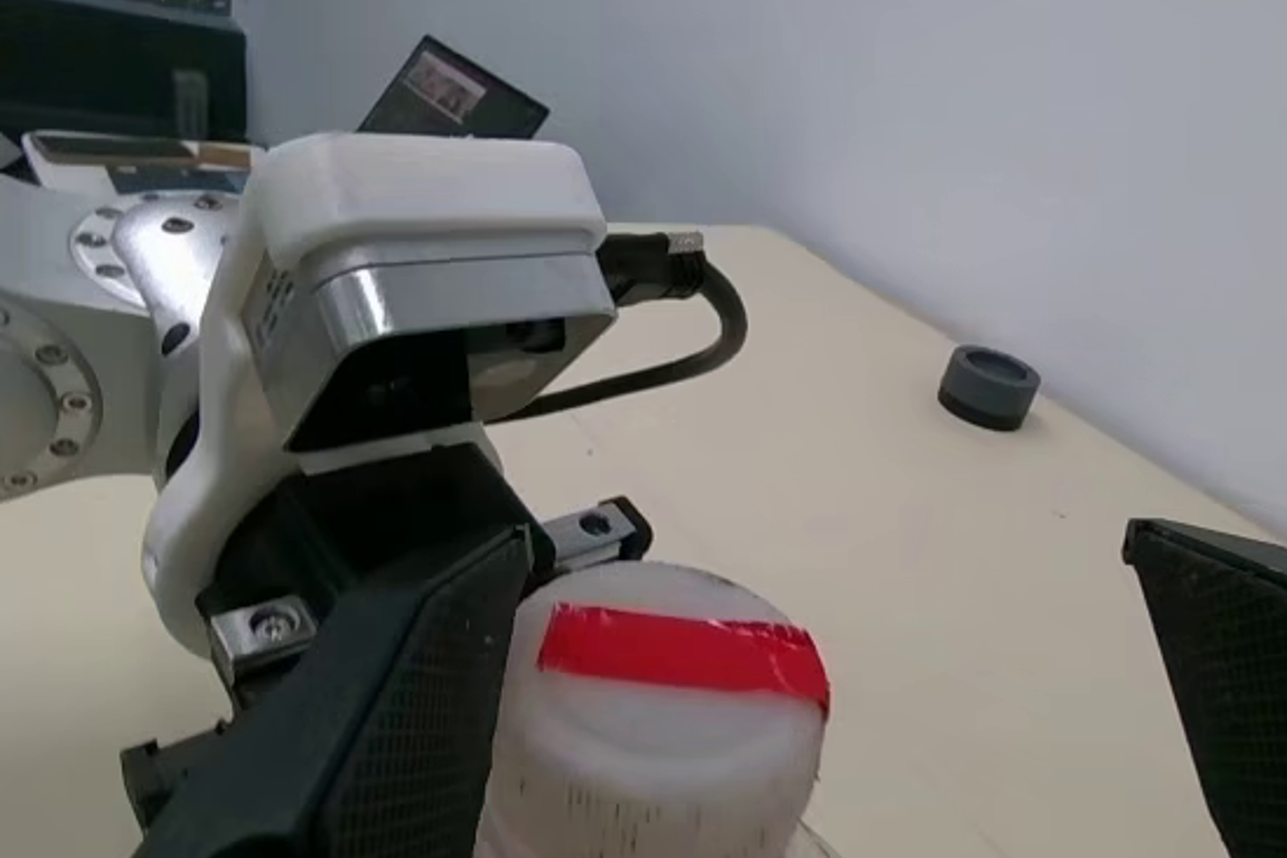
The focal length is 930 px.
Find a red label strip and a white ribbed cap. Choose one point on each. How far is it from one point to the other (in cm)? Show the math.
Red label strip: at (613, 643), depth ≈ 11.4 cm
White ribbed cap: at (643, 805), depth ≈ 10.4 cm
Difference across the image ≈ 1.7 cm
Depth difference = 11.4 - 10.4 = 1.0 cm
Straight-line distance = √(difference across the image² + depth difference²) = √(1.7² + 1.0²) = 2.0 cm
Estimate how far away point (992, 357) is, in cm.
67.6
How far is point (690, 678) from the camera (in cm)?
11.3
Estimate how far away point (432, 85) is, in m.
1.075
